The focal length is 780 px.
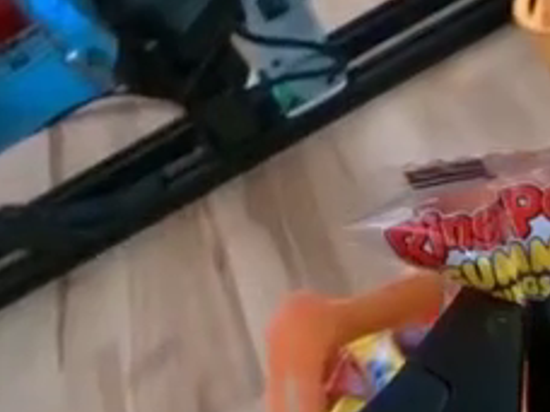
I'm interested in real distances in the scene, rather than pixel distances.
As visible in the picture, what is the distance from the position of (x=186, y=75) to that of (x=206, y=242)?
4.60 inches

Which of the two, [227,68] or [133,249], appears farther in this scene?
[133,249]

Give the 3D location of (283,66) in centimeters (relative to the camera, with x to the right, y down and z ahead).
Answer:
(0.8, -10.6, 60.3)

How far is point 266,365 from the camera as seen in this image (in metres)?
0.481

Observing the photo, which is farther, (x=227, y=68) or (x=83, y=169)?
(x=83, y=169)

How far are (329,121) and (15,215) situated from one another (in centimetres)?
22.2

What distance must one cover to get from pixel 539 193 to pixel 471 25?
498 mm

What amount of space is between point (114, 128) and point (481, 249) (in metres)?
0.622

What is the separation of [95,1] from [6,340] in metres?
0.251

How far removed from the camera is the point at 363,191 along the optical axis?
0.526 m

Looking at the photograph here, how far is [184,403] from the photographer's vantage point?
494 millimetres

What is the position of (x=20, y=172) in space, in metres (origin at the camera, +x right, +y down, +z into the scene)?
(-0.207, -0.030, 0.725)

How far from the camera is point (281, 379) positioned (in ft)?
1.409

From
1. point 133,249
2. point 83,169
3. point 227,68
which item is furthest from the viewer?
point 83,169

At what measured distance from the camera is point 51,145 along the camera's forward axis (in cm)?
72.4

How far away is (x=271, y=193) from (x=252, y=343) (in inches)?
4.59

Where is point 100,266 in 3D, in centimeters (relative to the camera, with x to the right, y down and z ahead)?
(-11.9, 4.2, 60.5)

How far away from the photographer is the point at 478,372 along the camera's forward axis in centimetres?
7.1

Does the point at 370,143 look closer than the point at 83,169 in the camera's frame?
Yes

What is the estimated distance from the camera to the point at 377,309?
1.386 feet

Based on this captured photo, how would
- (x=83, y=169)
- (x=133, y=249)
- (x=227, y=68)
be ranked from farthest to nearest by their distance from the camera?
(x=83, y=169), (x=133, y=249), (x=227, y=68)

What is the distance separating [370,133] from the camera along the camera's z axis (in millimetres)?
555

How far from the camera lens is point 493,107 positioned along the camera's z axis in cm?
51.4
